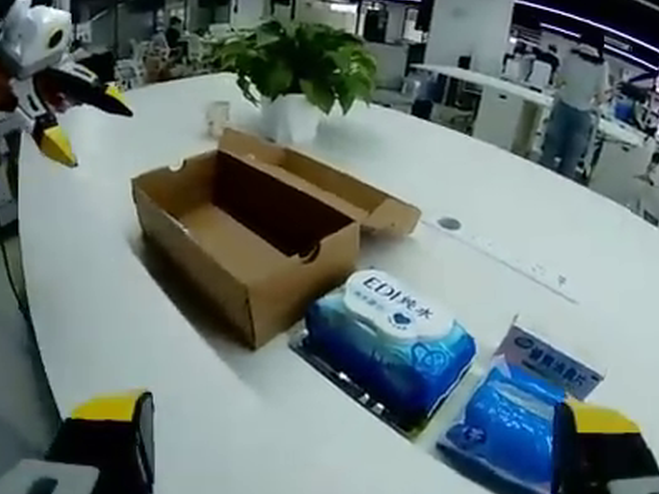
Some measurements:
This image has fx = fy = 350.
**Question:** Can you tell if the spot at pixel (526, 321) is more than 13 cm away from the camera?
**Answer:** yes

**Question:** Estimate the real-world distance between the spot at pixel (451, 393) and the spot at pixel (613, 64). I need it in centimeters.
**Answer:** 665.4 cm

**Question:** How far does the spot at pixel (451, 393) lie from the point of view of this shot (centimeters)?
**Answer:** 30.6 cm

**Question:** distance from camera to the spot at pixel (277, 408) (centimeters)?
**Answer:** 28.7 cm

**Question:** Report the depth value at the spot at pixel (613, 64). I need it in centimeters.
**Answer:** 385.0 cm

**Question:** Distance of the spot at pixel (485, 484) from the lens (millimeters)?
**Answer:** 226 mm

